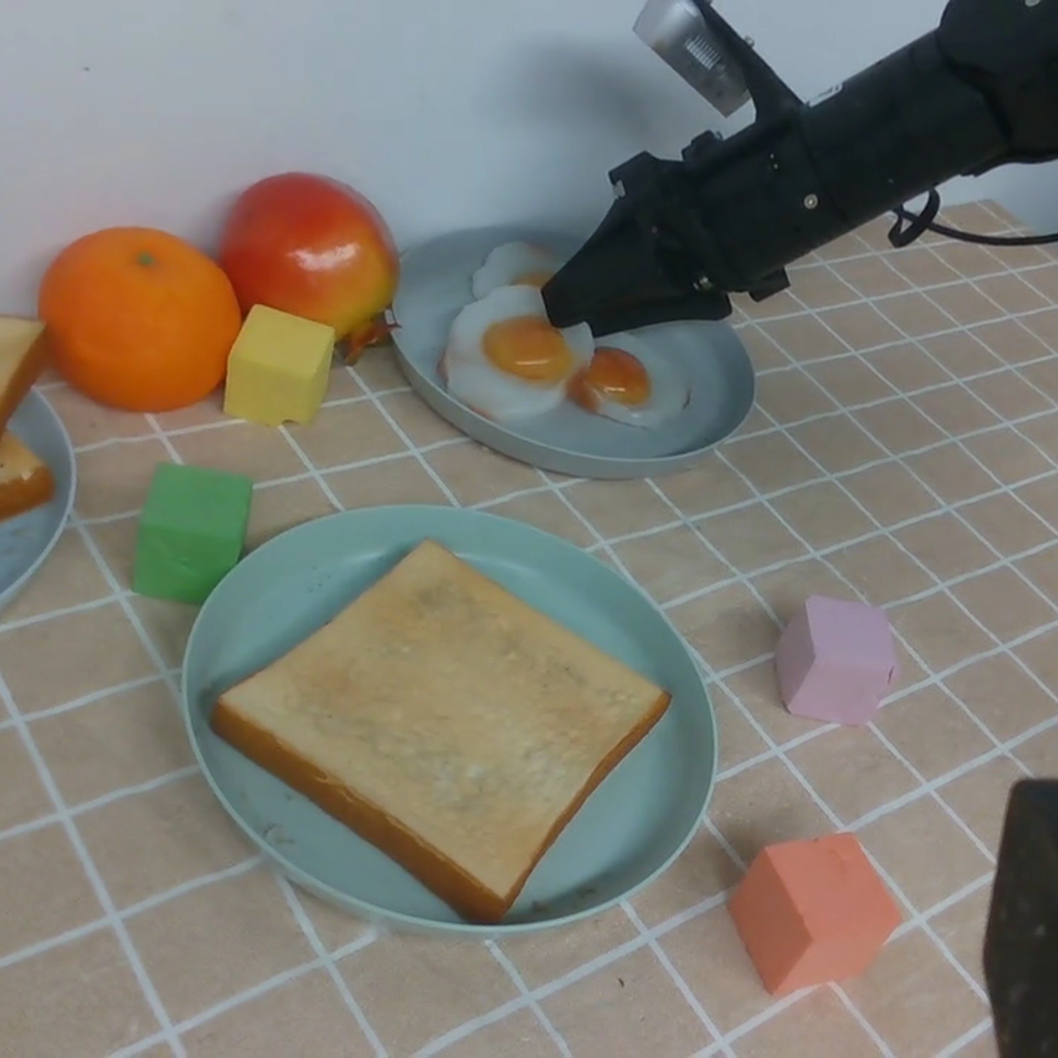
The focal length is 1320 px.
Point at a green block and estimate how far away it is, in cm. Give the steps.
Location: (193, 523)
Endpoints: (179, 601), (203, 467)
Apparent size = √((203 - 179)² + (601 - 467)²) = 136 px
True size ≈ 5.2 cm
Distance from the camera = focal length × true size / apparent size = 1320 × 5.2 / 136 = 50.5 cm
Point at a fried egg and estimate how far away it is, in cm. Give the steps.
Location: (513, 362)
Endpoints: (455, 316), (567, 390)
Apparent size = √((567 - 455)² + (390 - 316)²) = 134 px
True size ≈ 6.3 cm
Distance from the camera = focal length × true size / apparent size = 1320 × 6.3 / 134 = 62.1 cm
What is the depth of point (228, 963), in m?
0.41
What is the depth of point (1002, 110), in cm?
50.4
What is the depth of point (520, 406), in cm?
62.6
